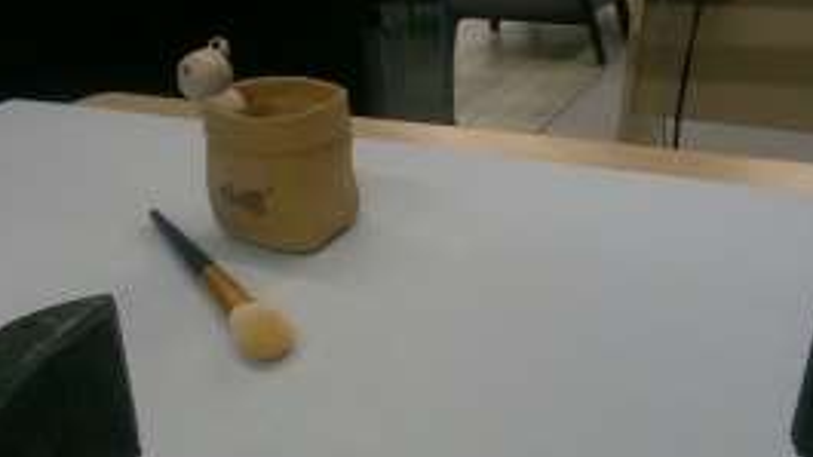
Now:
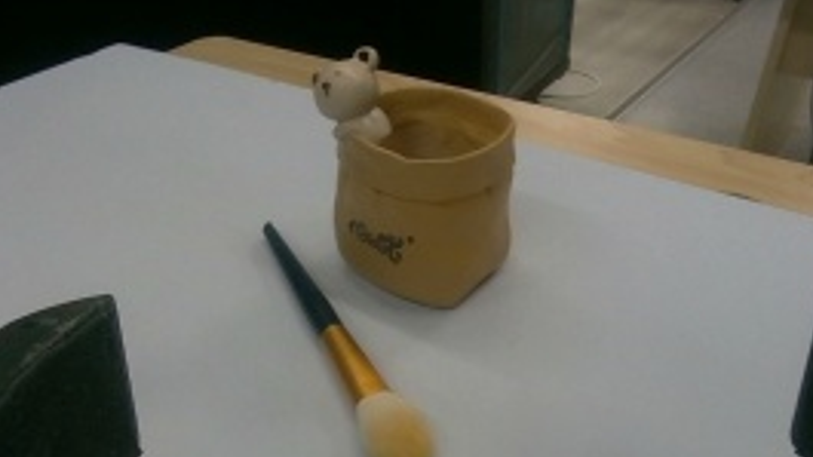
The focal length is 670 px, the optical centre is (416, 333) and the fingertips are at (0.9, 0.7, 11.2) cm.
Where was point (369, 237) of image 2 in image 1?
[236, 197]
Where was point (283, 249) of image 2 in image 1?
[168, 227]
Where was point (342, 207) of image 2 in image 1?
[212, 177]
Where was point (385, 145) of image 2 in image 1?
[239, 113]
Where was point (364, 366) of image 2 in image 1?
[234, 289]
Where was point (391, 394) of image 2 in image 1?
[256, 304]
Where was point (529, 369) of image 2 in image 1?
[378, 285]
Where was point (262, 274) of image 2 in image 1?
[150, 247]
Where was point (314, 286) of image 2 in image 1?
[195, 247]
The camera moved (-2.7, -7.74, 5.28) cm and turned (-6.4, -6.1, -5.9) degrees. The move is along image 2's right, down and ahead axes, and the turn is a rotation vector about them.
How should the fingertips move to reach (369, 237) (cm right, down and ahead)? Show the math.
In image 1: (236, 197)
Lens distortion: small
With the camera's turn undone = (236, 197) rotated by (6.4, 6.1, 5.9) degrees = (325, 106)
Parallax in y = 106 - 237 = -131 px
Pixels from centre = 106 - 333 = -227 px
Depth = (focal length × move down - pixels from centre × move ahead) / parallax = (670 × (-7.74) - (-227) × 5.28) / (-131) = (-5185.8 - (-1198.56)) / (-131) = -3987.24 / (-131) = 30.4 cm
Right of the camera = (x - centre x) × depth / focal length = (369 - 416) × 30.4 / 670 = -2.1 cm
Down from the camera = (y - centre y) × depth / focal length = (237 - 333) × 30.4 / 670 = -4.4 cm
Offset = (right, down, depth) - fingertips = (-2.1, -4.4, 30.4) - (0.9, 0.7, 11.2) = (-3.0, -5.1, 19.2) cm
If I closed now, would that point be between the fingertips? no
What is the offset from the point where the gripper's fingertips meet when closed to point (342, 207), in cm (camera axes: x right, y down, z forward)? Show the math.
In image 1: (212, 177)
Lens distortion: small
With the camera's turn undone = (212, 177) rotated by (6.4, 6.1, 5.9) degrees = (303, 84)
Parallax in y = 84 - 207 = -123 px
Pixels from centre = 84 - 333 = -249 px
Depth = (focal length × move down - pixels from centre × move ahead) / parallax = (670 × (-7.74) - (-249) × 5.28) / (-123) = (-5185.8 - (-1314.72)) / (-123) = -3871.08 / (-123) = 31.5 cm
Right of the camera = (x - centre x) × depth / focal length = (342 - 416) × 31.5 / 670 = -3.5 cm
Down from the camera = (y - centre y) × depth / focal length = (207 - 333) × 31.5 / 670 = -5.9 cm
Offset = (right, down, depth) - fingertips = (-3.5, -5.9, 31.5) - (0.9, 0.7, 11.2) = (-4.4, -6.6, 20.3) cm
If I closed now, would that point be between the fingertips? no
